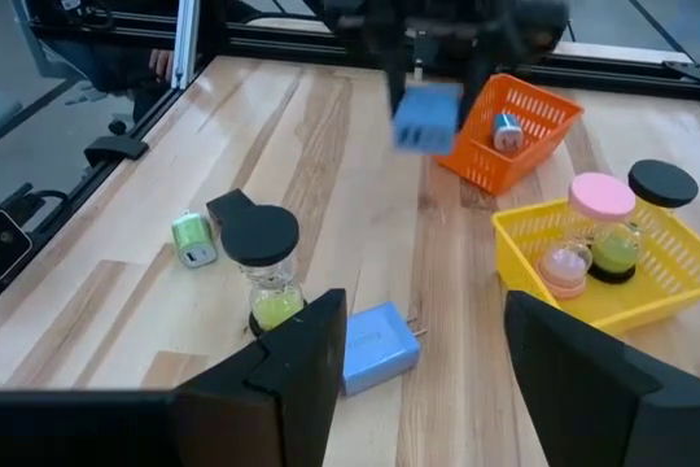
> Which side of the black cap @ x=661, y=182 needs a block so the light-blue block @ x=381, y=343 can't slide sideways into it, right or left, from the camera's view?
Left.
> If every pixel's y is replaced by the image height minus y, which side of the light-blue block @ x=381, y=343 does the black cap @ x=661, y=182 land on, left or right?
Right.
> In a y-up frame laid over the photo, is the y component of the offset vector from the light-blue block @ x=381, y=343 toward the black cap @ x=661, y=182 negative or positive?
Positive.
